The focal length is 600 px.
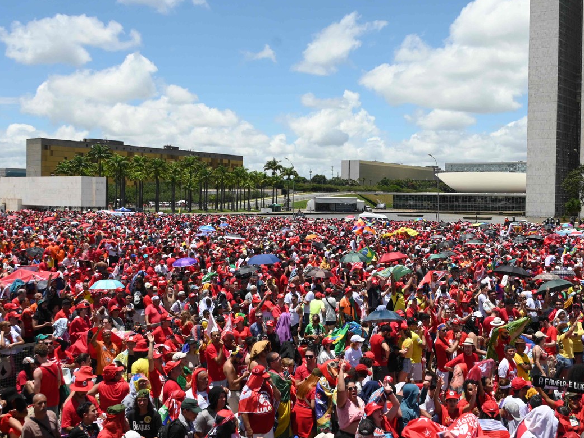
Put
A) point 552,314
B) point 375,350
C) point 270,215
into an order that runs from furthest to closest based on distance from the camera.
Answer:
point 270,215, point 552,314, point 375,350

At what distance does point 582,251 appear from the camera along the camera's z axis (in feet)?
77.3

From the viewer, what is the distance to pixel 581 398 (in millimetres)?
5686

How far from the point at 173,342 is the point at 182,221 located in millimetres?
34895

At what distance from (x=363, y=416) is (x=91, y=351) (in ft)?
15.6

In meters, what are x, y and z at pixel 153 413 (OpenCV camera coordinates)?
(-1.36, 1.93, 6.06)

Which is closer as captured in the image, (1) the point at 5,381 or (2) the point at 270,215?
(1) the point at 5,381

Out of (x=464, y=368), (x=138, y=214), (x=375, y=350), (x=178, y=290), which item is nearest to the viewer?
(x=464, y=368)

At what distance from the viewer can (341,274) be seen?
16758 mm

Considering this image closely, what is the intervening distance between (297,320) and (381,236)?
16.5 meters

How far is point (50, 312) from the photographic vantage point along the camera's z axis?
11.4 meters

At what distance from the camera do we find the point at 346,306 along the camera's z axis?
1222 cm

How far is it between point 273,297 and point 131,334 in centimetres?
477

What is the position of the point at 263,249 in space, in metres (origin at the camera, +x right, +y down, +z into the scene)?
(-1.05, 1.12, 22.41)

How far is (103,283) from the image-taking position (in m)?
12.9

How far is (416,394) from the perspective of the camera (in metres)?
6.38

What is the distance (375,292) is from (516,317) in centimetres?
444

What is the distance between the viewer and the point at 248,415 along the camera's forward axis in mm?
6376

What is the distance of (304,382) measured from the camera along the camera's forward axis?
677 centimetres

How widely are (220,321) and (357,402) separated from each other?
211 inches

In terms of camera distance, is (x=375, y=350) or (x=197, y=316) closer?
(x=375, y=350)

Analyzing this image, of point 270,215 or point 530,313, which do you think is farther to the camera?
point 270,215

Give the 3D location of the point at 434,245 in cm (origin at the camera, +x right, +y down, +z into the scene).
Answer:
(592, 109, 2428)
